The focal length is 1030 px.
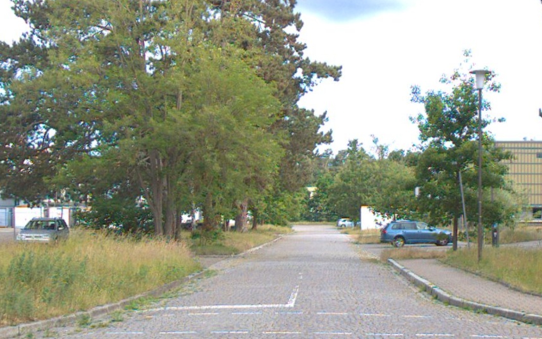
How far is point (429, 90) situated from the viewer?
42.6 m

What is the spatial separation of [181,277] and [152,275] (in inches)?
132

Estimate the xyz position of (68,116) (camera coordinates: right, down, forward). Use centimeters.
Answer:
(-984, -244, 5109)

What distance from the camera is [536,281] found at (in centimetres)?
2176

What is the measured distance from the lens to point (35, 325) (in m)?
14.3

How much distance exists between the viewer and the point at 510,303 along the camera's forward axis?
18571 mm

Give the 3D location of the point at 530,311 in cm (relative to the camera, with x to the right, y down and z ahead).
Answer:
(445, 231, 1744)

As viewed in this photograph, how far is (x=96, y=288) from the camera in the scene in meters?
17.8

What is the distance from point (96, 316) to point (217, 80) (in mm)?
28223

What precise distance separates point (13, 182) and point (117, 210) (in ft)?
24.3

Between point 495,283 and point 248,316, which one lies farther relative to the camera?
point 495,283

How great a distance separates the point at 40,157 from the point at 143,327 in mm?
36934

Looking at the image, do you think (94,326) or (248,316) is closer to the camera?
(94,326)

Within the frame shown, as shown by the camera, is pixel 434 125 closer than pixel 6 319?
No

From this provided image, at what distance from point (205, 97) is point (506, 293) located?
25266 millimetres

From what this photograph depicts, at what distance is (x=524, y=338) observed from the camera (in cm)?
1350

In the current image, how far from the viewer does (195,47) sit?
4651cm

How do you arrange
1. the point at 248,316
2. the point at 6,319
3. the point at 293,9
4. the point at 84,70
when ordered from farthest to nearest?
the point at 293,9
the point at 84,70
the point at 248,316
the point at 6,319

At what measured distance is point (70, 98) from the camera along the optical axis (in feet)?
152

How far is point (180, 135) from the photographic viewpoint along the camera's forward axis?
43402 mm

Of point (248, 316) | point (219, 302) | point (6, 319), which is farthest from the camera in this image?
point (219, 302)

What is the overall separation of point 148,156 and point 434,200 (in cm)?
1713

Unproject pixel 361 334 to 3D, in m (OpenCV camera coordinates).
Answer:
(1.19, 2.07, 13.51)
